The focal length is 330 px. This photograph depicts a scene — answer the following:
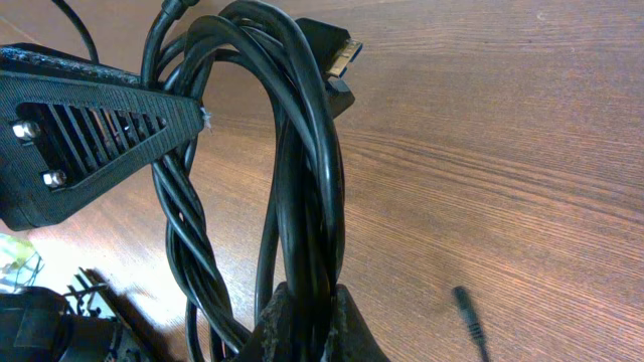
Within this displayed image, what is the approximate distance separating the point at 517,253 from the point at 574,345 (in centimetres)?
7.2

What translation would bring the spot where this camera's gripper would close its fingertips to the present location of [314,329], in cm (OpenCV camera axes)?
(-0.1, 0.2, -1.4)

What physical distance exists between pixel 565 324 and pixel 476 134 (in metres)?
0.19

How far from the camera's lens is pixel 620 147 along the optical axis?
27.3 cm

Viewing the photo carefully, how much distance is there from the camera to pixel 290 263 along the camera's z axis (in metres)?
0.08

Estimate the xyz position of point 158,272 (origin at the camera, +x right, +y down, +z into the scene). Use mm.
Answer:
(-240, 137, 486)

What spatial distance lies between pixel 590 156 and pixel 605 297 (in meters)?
0.12

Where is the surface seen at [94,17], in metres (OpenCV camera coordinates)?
(-0.539, -0.391, 0.774)

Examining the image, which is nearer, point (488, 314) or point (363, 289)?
point (488, 314)

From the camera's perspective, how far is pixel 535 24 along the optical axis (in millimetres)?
367

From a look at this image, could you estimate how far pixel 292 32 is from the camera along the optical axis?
0.298 ft

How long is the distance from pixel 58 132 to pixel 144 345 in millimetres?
405

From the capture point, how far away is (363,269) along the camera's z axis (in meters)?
0.33

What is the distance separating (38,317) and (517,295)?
1.510 feet

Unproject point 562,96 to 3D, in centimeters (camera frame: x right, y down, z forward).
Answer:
(23.8, -8.3, 31.6)

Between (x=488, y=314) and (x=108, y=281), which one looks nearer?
(x=488, y=314)

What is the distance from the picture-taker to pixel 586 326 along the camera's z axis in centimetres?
23.3

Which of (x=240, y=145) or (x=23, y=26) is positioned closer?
(x=240, y=145)

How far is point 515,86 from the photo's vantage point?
344mm

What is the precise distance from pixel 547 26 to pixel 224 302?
428 mm

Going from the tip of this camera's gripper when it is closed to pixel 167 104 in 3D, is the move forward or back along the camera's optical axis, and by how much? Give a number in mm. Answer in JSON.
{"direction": "forward", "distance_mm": 43}

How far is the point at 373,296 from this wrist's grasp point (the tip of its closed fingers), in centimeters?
24.1

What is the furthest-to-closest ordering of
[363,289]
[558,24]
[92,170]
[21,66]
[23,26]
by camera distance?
[23,26]
[558,24]
[363,289]
[92,170]
[21,66]

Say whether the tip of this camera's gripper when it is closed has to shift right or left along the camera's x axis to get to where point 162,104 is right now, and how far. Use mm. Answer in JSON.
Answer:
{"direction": "left", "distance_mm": 66}

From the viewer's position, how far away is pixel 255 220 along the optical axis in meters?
0.44

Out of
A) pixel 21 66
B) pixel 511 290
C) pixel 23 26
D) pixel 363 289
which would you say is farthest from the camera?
pixel 23 26

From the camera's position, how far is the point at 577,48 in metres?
0.33
